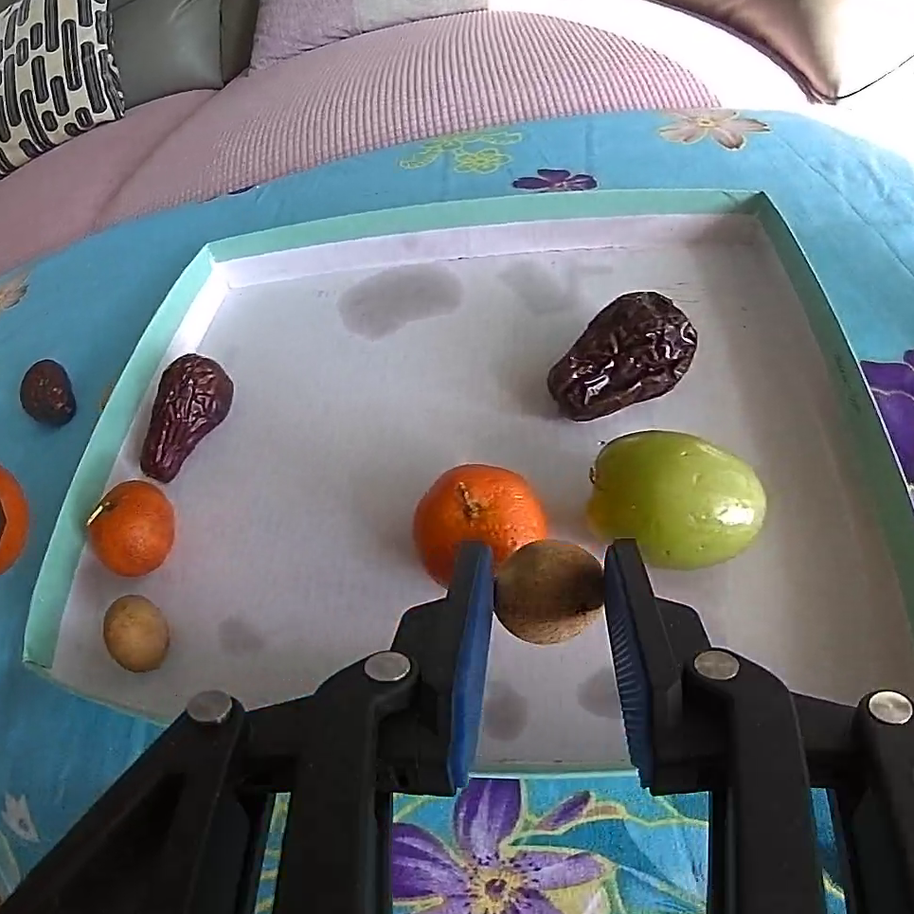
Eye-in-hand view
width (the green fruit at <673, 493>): 48 mm
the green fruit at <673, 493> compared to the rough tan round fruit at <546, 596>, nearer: the rough tan round fruit
